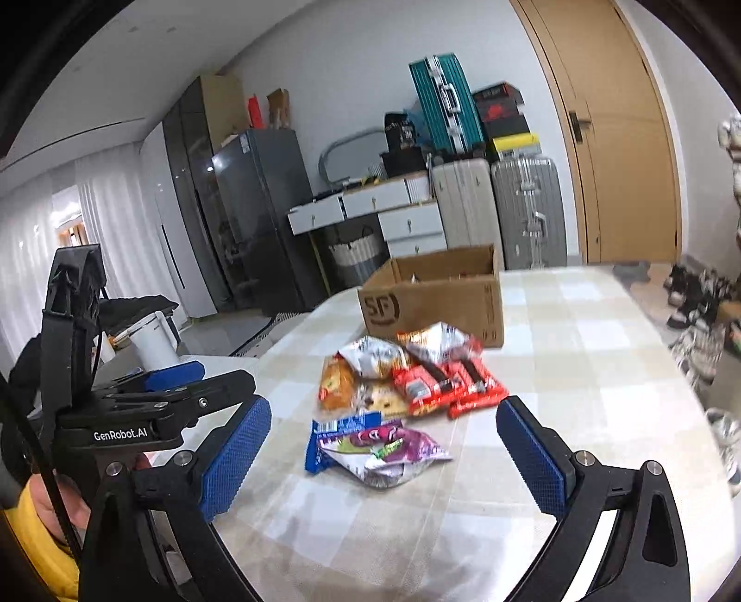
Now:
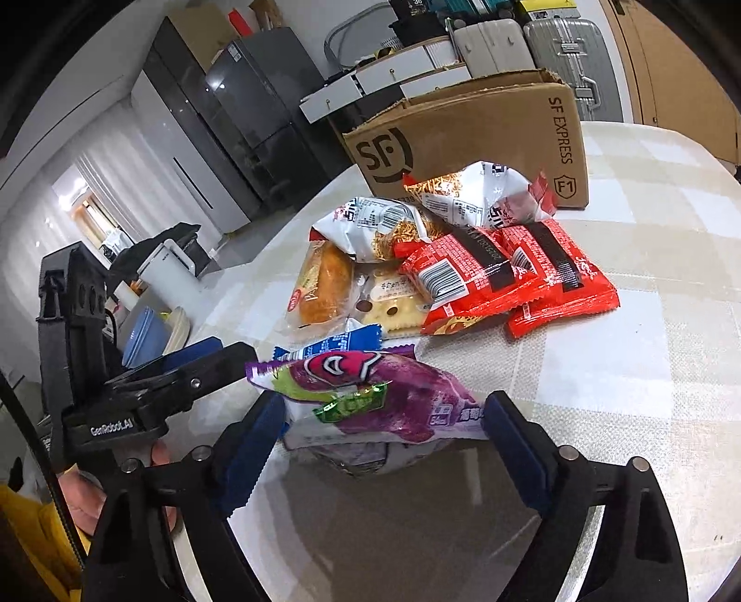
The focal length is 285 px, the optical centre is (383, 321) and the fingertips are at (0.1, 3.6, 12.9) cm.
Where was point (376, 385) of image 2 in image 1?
[396, 441]
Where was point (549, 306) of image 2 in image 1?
[470, 402]
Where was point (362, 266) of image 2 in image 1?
[364, 379]
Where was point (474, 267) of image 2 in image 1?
[434, 382]
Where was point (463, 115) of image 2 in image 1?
[433, 292]
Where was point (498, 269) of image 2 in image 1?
[445, 384]
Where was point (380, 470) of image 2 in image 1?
[399, 479]
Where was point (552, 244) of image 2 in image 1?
[474, 371]
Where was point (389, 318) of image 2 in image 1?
[385, 408]
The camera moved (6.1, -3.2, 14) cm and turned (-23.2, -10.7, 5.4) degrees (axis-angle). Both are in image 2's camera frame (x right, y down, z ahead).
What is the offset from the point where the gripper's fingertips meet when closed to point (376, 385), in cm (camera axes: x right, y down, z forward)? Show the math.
Match in image 1: (396, 441)
Lens distortion: too large to triangulate
Depth ≈ 9.9 cm
Right of the camera = (x − centre x) × depth / focal length = (376 − 383) × 9.9 / 285 = -0.2 cm
Down from the camera = (y − centre y) × depth / focal length = (385 − 321) × 9.9 / 285 = 2.2 cm
Offset = (right, down, depth) − fingertips = (-0.2, 2.2, 9.9) − (0.1, 3.6, 12.9) = (-0.3, -1.4, -3.0) cm
Between the fingers? no
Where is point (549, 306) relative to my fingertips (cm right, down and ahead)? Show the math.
Match in image 1: (470, 402)
Lens distortion: too large to triangulate
Depth ≈ 12.4 cm
Right of the camera ≈ 8.2 cm
Down from the camera ≈ -0.7 cm
Offset = (right, down, depth) − fingertips = (8.2, -0.7, 12.4) − (0.1, 3.6, 12.9) = (8.1, -4.3, -0.5) cm
Between the fingers? no
